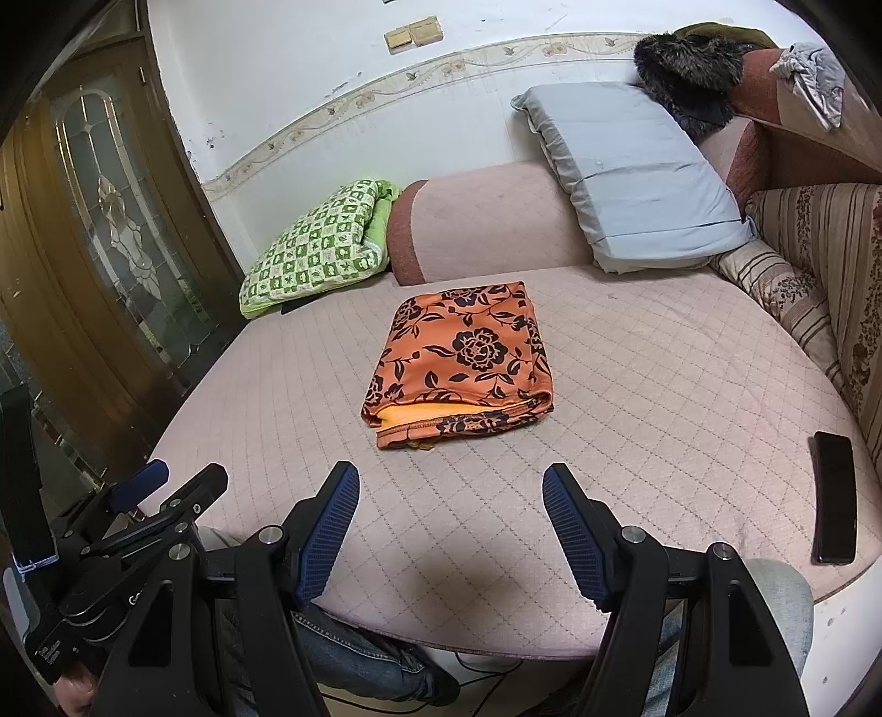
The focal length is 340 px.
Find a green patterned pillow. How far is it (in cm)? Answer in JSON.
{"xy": [335, 245], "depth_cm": 83.6}
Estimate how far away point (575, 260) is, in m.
0.71
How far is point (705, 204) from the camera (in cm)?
47.5
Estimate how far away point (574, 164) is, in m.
0.56
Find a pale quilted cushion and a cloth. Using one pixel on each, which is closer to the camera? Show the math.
Pale quilted cushion: pixel (690, 407), depth: about 34.7 cm
Cloth: pixel (463, 364), depth: about 46.2 cm
Compare the depths: 34.7 < 46.2
Closer to the camera: pale quilted cushion
